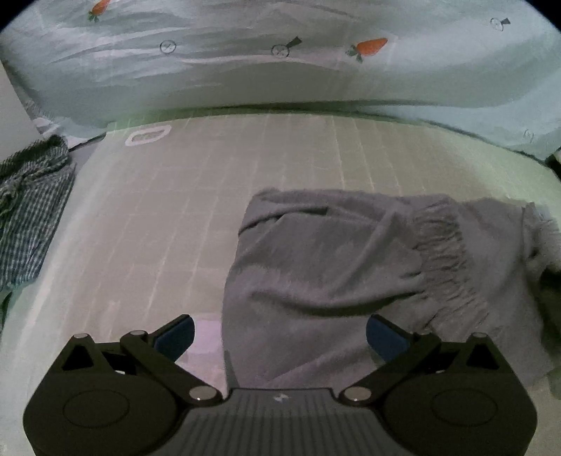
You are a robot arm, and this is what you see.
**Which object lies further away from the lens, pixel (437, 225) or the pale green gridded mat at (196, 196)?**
pale green gridded mat at (196, 196)

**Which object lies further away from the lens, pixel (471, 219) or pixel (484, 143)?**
pixel (484, 143)

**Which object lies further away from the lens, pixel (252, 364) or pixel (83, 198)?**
pixel (83, 198)

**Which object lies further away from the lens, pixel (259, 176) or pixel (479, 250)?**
pixel (259, 176)

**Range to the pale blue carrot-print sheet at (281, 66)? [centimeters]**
33.9

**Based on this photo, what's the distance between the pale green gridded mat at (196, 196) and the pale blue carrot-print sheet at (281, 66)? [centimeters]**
25.1

